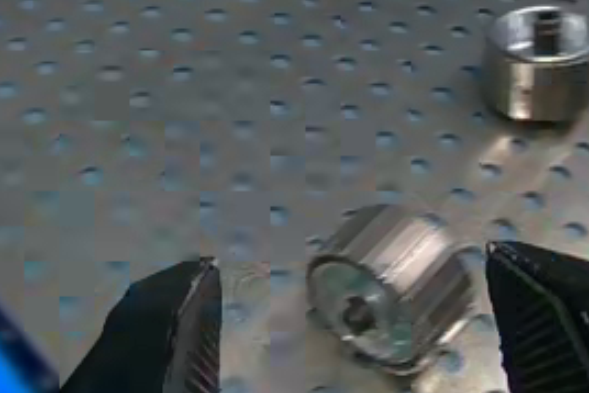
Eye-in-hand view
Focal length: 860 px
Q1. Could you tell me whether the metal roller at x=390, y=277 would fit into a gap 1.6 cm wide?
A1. No

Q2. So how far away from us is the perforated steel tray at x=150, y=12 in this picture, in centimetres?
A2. 30.6

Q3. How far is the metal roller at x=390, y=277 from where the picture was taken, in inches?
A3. 7.8

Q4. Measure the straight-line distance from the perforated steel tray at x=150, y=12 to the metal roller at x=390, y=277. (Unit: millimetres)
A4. 153

